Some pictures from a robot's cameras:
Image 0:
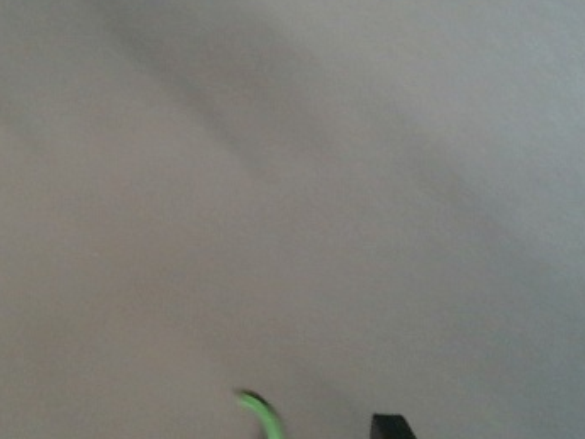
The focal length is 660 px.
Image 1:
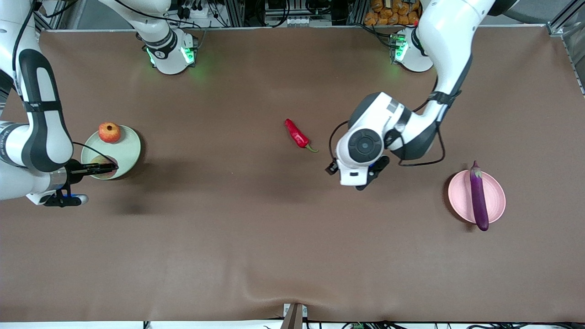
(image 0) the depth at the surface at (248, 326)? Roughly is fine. 0.31 metres
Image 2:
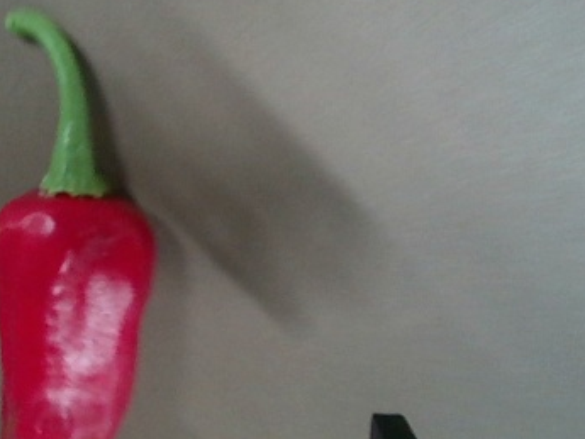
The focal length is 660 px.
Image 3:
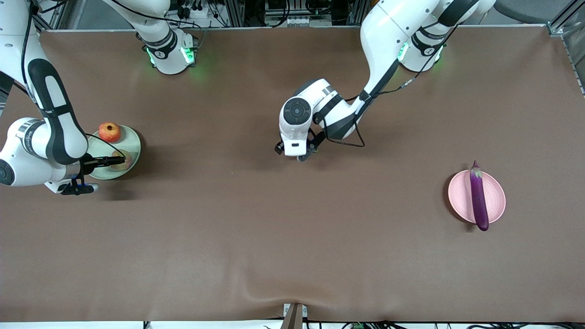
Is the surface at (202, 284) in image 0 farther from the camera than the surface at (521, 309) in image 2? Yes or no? yes
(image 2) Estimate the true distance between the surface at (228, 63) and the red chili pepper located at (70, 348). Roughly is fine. 0.08 metres
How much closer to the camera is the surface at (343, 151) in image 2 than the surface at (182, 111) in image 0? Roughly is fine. 0.10 metres
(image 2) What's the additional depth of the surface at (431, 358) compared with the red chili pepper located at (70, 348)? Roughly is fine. 0.03 metres
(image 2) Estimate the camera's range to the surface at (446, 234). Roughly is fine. 0.18 metres
